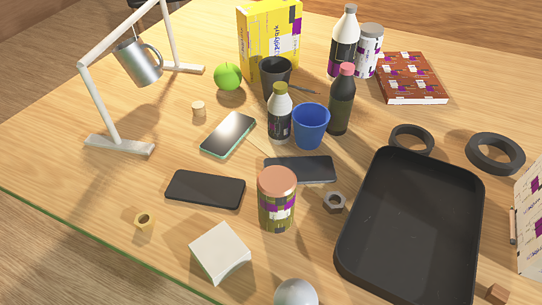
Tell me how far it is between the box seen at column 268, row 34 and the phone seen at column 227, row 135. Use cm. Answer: 28.7
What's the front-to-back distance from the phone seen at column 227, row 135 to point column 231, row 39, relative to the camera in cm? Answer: 32.6
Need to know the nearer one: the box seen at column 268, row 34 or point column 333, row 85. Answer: point column 333, row 85
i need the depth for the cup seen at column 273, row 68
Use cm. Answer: 83.5
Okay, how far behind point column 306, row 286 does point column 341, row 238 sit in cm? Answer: 11.3
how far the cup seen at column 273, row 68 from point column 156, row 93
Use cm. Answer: 32.3
